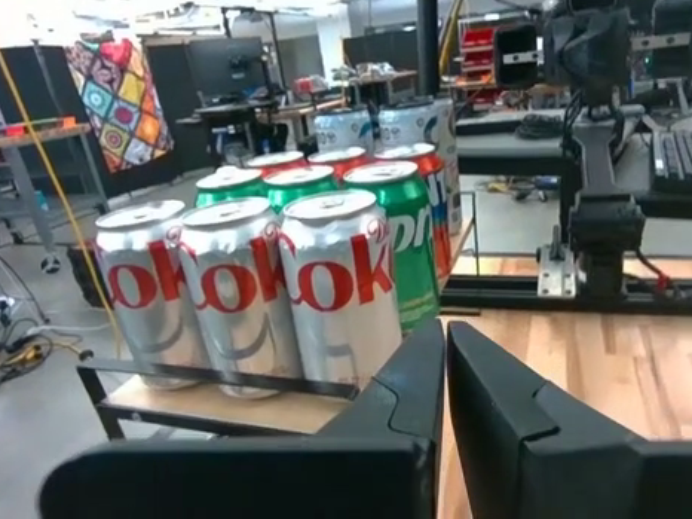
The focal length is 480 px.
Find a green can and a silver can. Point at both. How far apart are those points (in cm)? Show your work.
Green can: pixel (391, 179), depth ≈ 32.8 cm
Silver can: pixel (137, 231), depth ≈ 29.7 cm
Difference across the image ≈ 16.1 cm
Depth difference = 32.8 - 29.7 = 3.1 cm
Distance = sqrt(difference across the image^2 + depth difference^2) = sqrt(16.1^2 + 3.1^2) = 16.4 cm
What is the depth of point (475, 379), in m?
0.08
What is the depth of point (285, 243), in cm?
26.8
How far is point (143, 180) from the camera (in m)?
5.12
